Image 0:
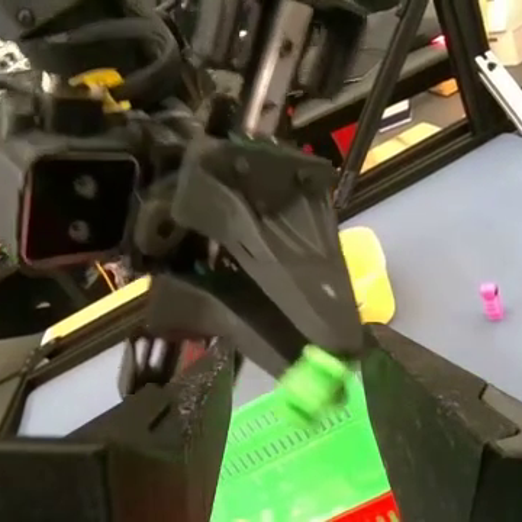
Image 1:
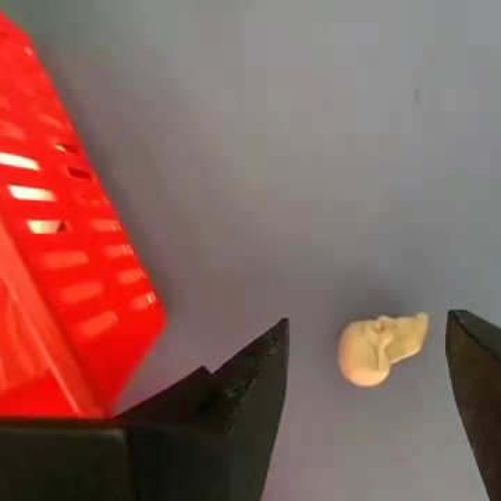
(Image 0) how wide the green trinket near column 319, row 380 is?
Around 0.015 m across.
